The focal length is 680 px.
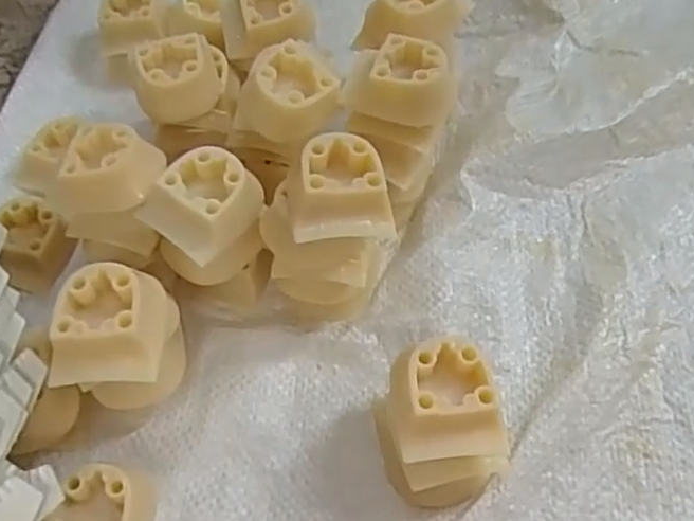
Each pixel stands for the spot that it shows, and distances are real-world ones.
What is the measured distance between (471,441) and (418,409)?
0.076 ft

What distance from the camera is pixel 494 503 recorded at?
258 millimetres

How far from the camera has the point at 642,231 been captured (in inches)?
13.05

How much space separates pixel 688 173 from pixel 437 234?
144 mm

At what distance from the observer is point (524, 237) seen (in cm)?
32.9

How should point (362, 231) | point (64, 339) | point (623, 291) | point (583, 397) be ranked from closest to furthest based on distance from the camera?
point (64, 339) → point (362, 231) → point (583, 397) → point (623, 291)

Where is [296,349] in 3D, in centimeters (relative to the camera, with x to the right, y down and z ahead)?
(-2.2, 3.8, 29.1)

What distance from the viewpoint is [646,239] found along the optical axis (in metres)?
0.329

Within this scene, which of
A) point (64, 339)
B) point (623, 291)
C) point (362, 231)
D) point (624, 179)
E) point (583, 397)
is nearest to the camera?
point (64, 339)

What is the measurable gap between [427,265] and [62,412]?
16.4cm

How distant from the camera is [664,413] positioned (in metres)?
0.286

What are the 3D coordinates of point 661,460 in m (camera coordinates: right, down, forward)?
(0.125, 0.080, 0.276)

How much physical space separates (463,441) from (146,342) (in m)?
0.116

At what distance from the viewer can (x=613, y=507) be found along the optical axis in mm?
265

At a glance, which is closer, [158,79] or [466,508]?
[466,508]

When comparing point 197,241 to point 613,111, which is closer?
point 197,241

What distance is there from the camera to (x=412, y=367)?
242 millimetres

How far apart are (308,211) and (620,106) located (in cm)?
20.0

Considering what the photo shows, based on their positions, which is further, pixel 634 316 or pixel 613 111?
pixel 613 111

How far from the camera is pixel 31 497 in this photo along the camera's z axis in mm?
227

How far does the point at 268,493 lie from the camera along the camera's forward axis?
26.2 centimetres

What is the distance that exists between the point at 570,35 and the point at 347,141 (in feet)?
0.708

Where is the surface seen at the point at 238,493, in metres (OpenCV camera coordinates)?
(-0.042, 0.090, 0.261)
